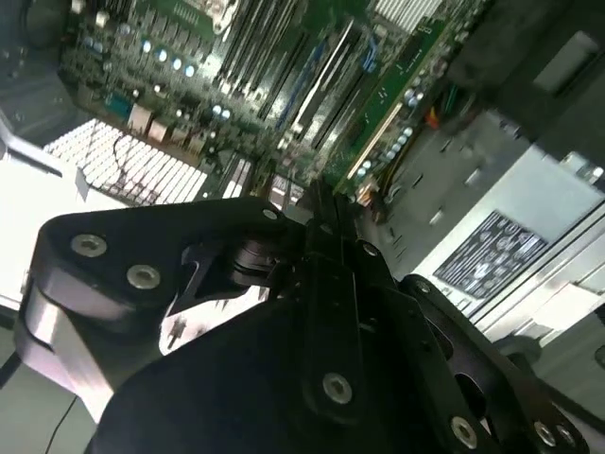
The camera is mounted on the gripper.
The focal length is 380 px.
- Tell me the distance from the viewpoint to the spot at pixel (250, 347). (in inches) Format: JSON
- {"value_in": 2.9}
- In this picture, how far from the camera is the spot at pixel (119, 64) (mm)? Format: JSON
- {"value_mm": 345}
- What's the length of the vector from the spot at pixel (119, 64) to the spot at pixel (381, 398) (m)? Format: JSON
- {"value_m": 0.374}
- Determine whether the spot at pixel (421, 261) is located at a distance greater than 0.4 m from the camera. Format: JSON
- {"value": false}
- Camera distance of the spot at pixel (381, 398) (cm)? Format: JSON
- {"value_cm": 7.7}
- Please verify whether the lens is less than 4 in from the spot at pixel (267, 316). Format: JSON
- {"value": true}
